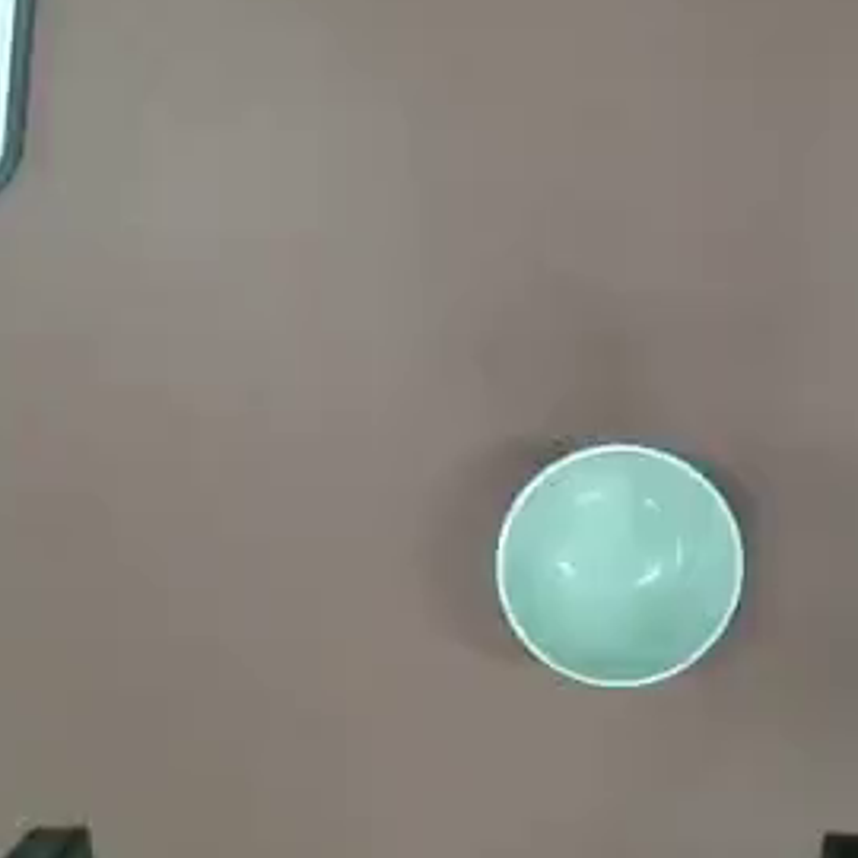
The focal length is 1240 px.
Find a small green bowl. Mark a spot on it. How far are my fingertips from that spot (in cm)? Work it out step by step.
Where the fingertips would meet: pixel (464, 853), depth ~ 15.6 cm
Small green bowl: pixel (614, 567), depth ~ 64.5 cm
Forward = object depth - fingertip depth = 64.5 - 15.6 = 48.9 cm
Right of the fingertips ~ 5.3 cm
Down from the fingertips ~ 0.9 cm
Distance = sqrt(forward**2 + right**2 + down**2) = sqrt(48.9**2 + 5.3**2 + 0.9**2) = 49.2 cm
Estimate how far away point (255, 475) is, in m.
0.65
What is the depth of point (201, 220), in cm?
63.6
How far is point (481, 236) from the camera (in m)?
0.64
